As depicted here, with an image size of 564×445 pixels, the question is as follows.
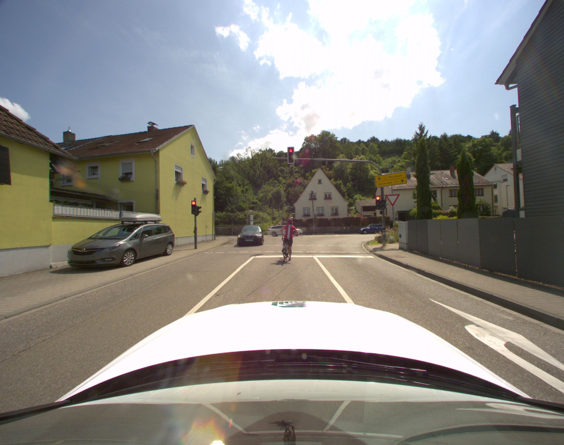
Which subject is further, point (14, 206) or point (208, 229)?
point (208, 229)

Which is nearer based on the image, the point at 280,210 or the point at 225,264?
the point at 225,264

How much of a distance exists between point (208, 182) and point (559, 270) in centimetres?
2108

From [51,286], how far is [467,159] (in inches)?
681

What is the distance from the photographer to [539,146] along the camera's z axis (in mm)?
7232

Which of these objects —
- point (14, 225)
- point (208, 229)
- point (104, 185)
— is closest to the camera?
point (14, 225)

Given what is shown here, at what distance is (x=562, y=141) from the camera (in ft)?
21.8

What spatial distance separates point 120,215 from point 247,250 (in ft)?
21.5

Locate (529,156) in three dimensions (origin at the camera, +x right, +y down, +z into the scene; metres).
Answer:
(8.74, -2.31, 7.59)

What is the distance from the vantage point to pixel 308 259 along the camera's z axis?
8633 millimetres

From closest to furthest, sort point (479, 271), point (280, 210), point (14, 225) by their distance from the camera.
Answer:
point (479, 271) < point (14, 225) < point (280, 210)

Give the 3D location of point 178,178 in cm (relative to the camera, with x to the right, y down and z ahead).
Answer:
(-810, -322, 1596)

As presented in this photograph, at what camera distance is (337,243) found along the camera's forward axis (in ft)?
50.9

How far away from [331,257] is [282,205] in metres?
51.5

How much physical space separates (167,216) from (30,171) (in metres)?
7.16

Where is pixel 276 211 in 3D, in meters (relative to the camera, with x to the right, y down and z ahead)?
(-2.52, -2.64, 55.28)

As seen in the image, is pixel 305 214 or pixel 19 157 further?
pixel 305 214

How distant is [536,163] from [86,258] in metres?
15.8

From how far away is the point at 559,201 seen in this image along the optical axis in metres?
6.72

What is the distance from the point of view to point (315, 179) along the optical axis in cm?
3906

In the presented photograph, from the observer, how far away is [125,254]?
7.91 metres

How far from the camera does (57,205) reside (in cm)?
782

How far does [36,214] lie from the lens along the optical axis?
23.3 feet
